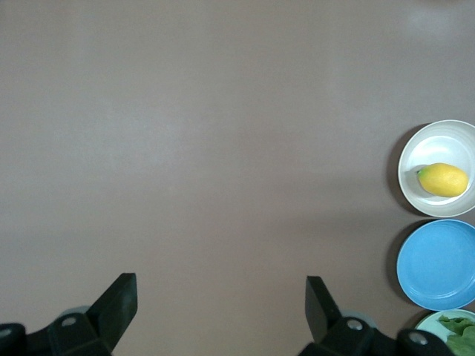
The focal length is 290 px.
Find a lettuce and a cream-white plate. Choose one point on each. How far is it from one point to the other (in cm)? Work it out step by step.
Lettuce: pixel (462, 331), depth ≈ 58.2 cm
Cream-white plate: pixel (419, 153), depth ≈ 58.1 cm
Gap across the image ≈ 37.2 cm
Depth gap = 58.2 - 58.1 = 0.1 cm
Straight-line distance = sqrt(gap across the image^2 + depth gap^2) = sqrt(37.2^2 + 0.1^2) = 37.2 cm
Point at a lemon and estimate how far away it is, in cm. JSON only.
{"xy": [443, 179], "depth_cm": 52.7}
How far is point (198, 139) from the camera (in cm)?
59.2
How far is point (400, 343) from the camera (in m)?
0.097
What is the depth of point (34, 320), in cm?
62.2
